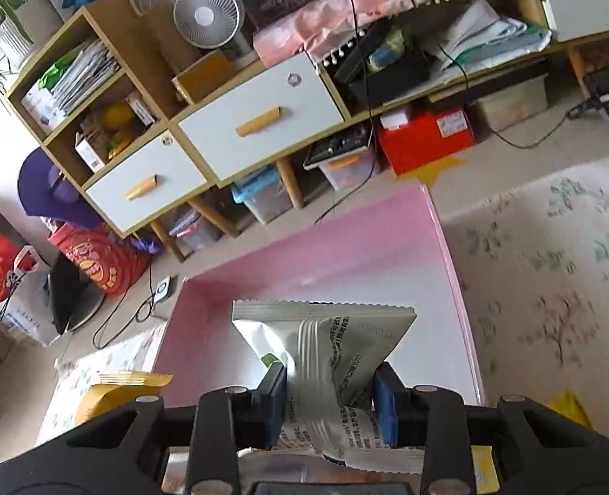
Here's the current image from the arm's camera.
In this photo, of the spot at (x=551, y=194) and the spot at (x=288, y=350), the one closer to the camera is the spot at (x=288, y=350).
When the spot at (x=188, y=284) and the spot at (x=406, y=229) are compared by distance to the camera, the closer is the spot at (x=406, y=229).
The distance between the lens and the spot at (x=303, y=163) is 40.0 in.
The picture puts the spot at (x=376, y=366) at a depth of 4.9 in.
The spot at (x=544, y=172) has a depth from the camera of 29.7 in.
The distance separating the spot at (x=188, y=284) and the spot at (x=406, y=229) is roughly 8.5 in.
